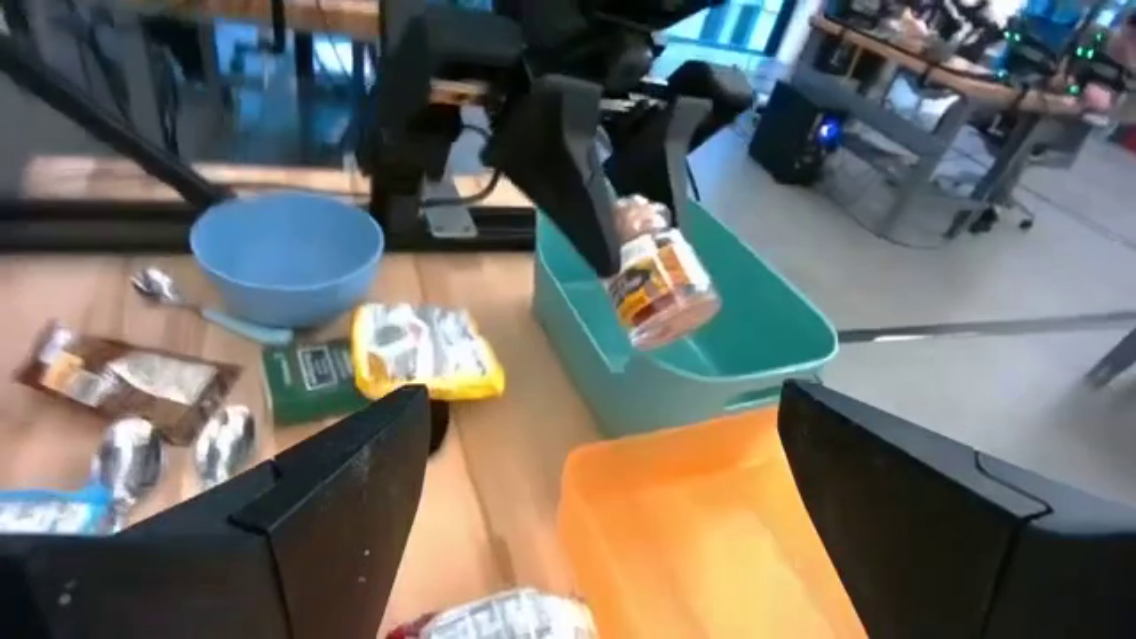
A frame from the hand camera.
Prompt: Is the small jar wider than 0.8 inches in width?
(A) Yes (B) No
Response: A

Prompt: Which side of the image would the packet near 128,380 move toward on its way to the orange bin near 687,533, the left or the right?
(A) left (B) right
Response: B

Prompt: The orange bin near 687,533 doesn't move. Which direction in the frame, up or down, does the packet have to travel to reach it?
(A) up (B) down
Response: B

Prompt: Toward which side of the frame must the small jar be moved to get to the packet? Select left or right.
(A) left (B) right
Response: A

